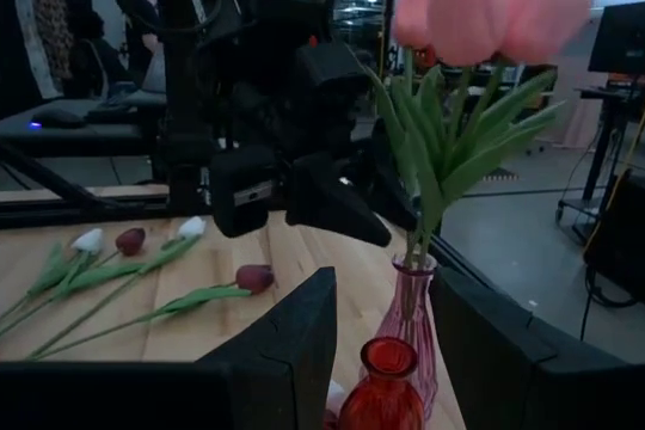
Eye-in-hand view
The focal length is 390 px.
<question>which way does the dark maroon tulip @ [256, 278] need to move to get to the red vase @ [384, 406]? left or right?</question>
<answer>right</answer>
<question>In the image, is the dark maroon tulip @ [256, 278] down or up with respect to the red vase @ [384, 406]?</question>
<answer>up</answer>
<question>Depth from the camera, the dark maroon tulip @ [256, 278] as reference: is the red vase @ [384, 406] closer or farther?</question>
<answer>closer</answer>
